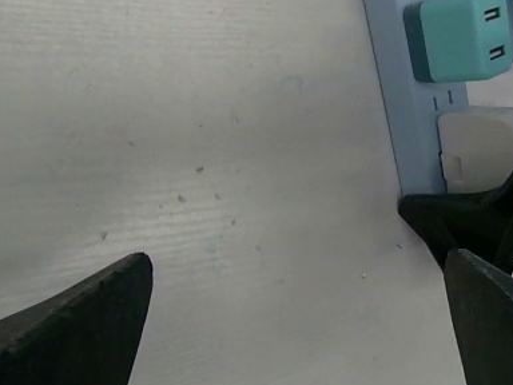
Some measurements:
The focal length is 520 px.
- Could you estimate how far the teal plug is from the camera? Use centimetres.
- 24.2 cm
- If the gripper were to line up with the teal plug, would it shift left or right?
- right
